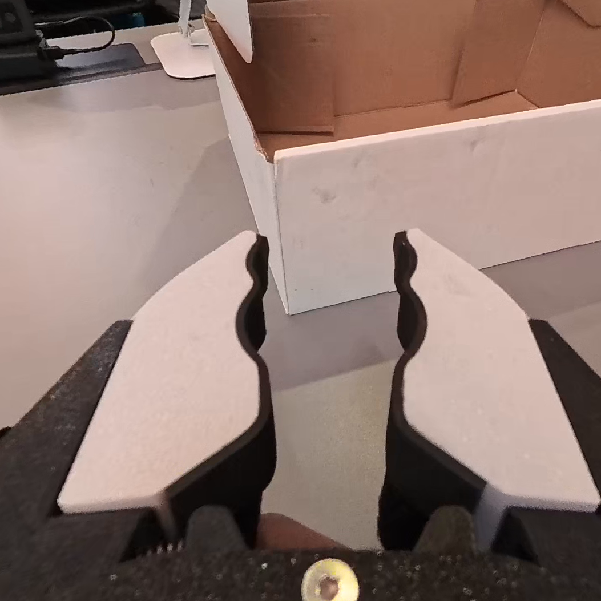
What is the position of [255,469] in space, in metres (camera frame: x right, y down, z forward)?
(-0.007, 0.026, 0.075)

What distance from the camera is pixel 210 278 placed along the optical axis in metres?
0.107

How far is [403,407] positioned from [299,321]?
0.638 feet

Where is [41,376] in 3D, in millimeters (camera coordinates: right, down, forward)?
(-133, 38, 254)

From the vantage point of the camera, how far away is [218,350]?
0.087 meters

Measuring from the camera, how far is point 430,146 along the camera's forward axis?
0.206 m

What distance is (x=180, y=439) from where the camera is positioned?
72 mm

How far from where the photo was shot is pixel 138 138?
1.406 ft

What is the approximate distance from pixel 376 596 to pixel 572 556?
0.083 ft

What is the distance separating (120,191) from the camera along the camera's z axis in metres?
0.370

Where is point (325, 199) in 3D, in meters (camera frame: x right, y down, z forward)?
(0.013, -0.049, 0.214)

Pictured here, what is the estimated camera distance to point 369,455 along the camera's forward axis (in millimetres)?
212

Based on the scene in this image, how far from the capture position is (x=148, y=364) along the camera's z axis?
0.085 m

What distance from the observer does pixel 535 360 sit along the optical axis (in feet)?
0.265
